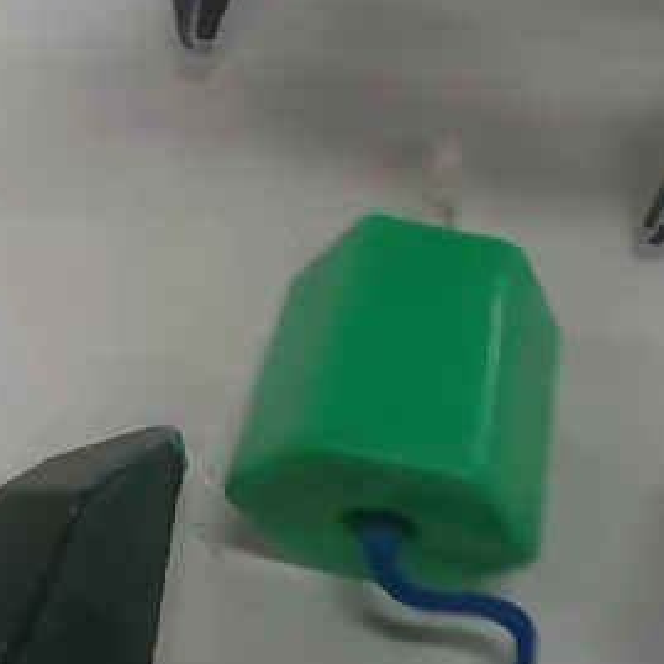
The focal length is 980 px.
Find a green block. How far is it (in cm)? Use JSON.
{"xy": [406, 398], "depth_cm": 8.9}
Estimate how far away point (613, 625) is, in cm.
10.0
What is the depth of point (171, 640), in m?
0.10
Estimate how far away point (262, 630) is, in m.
0.10
